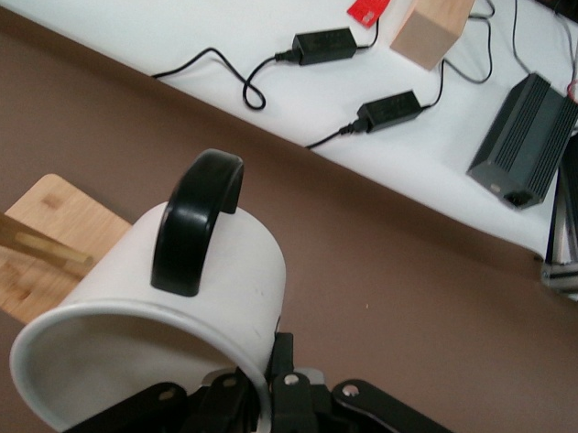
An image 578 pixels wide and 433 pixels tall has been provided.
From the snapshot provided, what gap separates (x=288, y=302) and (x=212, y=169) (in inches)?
16.17

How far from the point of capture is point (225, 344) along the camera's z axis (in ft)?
0.37

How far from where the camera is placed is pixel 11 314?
41.9cm

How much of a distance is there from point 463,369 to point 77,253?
571 millimetres

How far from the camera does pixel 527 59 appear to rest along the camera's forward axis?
0.78 metres

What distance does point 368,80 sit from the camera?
0.66 metres

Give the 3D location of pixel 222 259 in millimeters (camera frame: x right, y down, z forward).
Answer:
(-25, 16, 135)

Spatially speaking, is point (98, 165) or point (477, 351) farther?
point (477, 351)

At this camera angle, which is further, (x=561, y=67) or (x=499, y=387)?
(x=561, y=67)

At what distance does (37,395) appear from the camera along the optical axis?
0.13 m

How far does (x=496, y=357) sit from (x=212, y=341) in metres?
0.59

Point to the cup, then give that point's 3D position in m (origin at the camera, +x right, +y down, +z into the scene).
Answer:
[216, 298], at (-0.025, 0.028, 0.121)

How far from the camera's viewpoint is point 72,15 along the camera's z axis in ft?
1.84

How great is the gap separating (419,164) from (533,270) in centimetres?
27.3

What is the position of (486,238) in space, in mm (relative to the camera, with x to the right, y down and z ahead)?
(345, 38, 612)

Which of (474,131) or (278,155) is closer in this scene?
(278,155)

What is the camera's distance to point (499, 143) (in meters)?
0.61

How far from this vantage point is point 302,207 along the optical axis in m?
0.55
